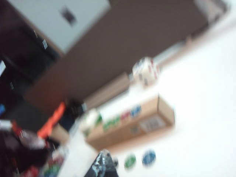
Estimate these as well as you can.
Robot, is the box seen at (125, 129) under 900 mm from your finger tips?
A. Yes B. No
A
